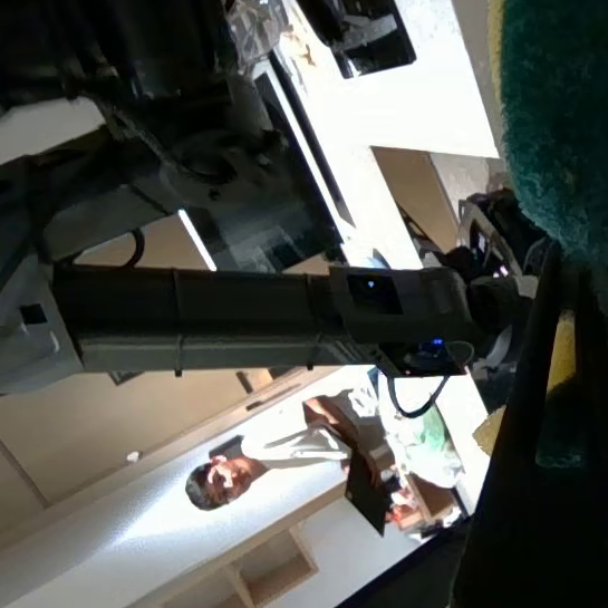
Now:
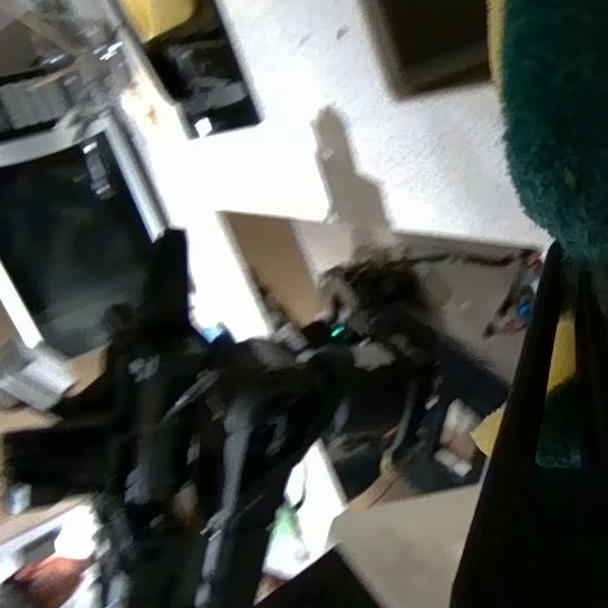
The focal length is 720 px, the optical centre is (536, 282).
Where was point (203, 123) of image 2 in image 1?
[356, 62]
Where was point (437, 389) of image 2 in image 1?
hidden
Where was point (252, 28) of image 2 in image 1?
out of view
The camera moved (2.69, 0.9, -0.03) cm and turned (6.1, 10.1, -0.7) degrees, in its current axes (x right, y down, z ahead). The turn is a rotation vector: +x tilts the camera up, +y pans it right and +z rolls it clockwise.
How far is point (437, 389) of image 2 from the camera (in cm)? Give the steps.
In image 1: hidden, so can't triangulate
Depth by eye ~ 69.6 cm
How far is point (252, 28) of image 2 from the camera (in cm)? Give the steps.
In image 1: out of view, so can't triangulate
Depth by eye ~ 64.2 cm
